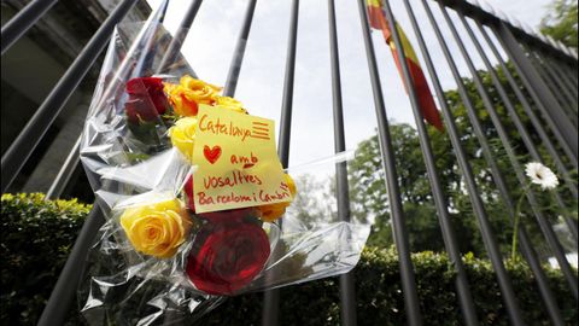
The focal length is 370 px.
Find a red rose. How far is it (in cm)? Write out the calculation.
Pixel: (227, 256)
Edges: (191, 280), (264, 232)
Size in the image = sqrt((264 - 191)^2 + (280 - 232)^2) = 87 px
True size ≈ 6.9 cm
Depth = focal length * true size / size in the image = 370 * 6.9 / 87 = 29.3 cm
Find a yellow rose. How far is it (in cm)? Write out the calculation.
Pixel: (156, 227)
Edges: (123, 227), (189, 227)
Size in the image = 189 - 123 = 66 px
True size ≈ 5.0 cm
Depth = focal length * true size / size in the image = 370 * 5.0 / 66 = 28.0 cm
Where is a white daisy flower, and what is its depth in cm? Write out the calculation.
Pixel: (541, 175)
Edges: (526, 164), (557, 185)
Size in the image = sqrt((557 - 526)^2 + (185 - 164)^2) = 37 px
True size ≈ 8.6 cm
Depth = focal length * true size / size in the image = 370 * 8.6 / 37 = 86.0 cm
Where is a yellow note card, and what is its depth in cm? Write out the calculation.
Pixel: (235, 162)
Edges: (212, 106), (255, 205)
Size in the image = sqrt((255 - 212)^2 + (205 - 106)^2) = 108 px
True size ≈ 9.0 cm
Depth = focal length * true size / size in the image = 370 * 9.0 / 108 = 30.8 cm
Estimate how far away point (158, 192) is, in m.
0.296
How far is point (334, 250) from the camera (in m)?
0.343
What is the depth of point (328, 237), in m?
0.348
